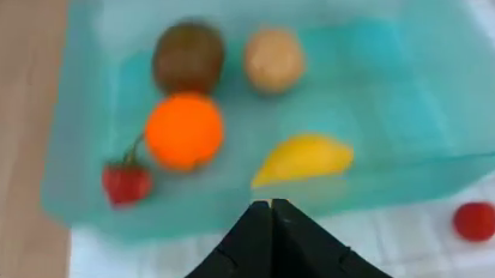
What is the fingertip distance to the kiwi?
About 18.3 centimeters.
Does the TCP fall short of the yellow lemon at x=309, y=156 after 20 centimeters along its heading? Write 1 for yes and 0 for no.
0
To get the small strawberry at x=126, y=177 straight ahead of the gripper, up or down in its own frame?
Down.
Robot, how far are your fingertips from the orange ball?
About 14.7 centimeters.
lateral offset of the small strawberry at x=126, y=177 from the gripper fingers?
7.7 centimeters to the left.
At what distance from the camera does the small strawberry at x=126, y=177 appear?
About 23.9 centimeters.
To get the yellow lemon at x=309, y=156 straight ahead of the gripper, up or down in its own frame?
Down.
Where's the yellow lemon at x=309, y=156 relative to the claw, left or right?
Right.
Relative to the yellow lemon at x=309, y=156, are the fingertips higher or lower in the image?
Lower.
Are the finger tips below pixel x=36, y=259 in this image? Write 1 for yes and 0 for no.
0.
